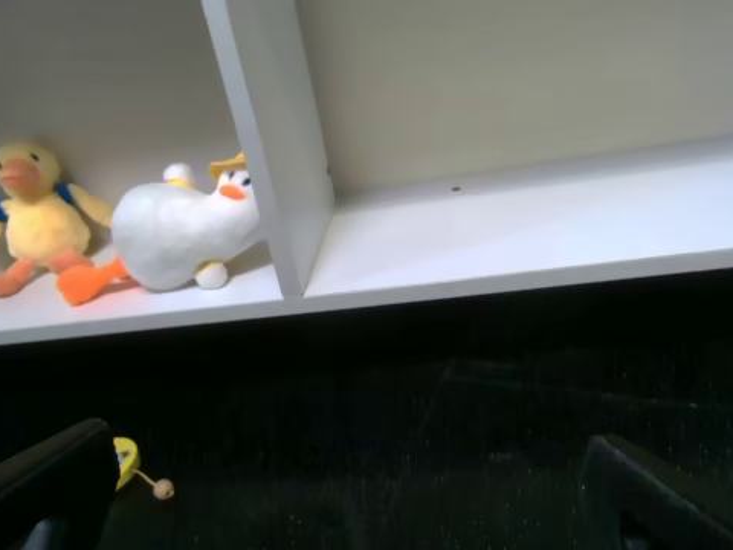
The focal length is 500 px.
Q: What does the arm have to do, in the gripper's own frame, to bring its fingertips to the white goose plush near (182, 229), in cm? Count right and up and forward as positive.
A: (-12.1, -5.6, 23.7)
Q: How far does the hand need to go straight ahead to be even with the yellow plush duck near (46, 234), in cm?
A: 31.3
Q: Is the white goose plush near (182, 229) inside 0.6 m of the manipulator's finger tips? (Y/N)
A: Y.
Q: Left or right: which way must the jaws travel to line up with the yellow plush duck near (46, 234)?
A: left
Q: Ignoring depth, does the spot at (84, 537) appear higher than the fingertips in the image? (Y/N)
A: N.
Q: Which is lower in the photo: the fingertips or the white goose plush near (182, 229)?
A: The fingertips.
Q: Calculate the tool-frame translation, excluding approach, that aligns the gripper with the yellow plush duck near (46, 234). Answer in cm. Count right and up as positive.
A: (-26.9, -9.3)
